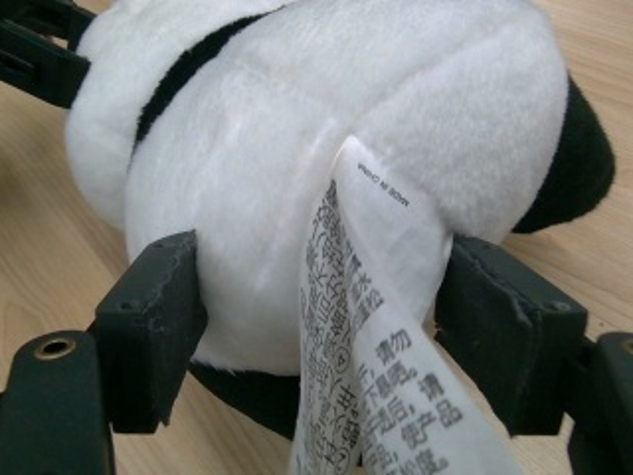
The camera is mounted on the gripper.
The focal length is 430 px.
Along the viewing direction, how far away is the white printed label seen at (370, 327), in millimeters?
About 68 mm.
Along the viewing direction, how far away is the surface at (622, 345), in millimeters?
About 67 mm.
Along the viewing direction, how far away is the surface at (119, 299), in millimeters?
About 66 mm.
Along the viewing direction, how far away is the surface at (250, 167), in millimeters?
About 109 mm.
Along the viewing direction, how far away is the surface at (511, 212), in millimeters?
About 117 mm.
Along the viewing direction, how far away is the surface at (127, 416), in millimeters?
About 66 mm.
